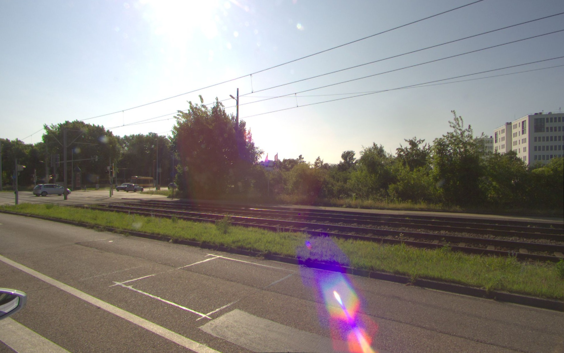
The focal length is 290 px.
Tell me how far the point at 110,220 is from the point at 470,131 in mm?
19540

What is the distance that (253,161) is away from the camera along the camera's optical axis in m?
30.4

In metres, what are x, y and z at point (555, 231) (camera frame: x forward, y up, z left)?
(9.76, -1.59, -9.24)

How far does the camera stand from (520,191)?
649 inches

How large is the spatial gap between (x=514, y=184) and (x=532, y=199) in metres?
1.23

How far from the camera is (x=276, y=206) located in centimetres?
2031

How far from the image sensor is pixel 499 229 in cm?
1061

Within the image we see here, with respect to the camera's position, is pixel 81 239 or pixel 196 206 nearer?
pixel 81 239

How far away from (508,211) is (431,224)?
731 centimetres

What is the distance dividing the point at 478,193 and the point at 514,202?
1.78 m

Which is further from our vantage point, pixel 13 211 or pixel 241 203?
pixel 241 203

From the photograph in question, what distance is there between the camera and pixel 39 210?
15024 mm

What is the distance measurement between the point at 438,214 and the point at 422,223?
11.4 ft

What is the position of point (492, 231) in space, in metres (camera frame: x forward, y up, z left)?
(9.56, -1.59, -6.97)

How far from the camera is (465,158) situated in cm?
1771

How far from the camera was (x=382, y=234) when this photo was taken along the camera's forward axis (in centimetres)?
977

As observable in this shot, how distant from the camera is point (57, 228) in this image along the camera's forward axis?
9958 millimetres

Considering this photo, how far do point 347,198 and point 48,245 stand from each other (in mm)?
19042

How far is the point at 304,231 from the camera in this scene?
385 inches

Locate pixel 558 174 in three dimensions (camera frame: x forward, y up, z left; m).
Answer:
(15.37, 0.36, -14.73)

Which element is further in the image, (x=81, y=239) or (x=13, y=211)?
(x=13, y=211)

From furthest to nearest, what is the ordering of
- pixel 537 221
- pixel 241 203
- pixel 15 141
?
1. pixel 15 141
2. pixel 241 203
3. pixel 537 221

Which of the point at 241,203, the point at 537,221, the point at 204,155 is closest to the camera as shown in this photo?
the point at 537,221
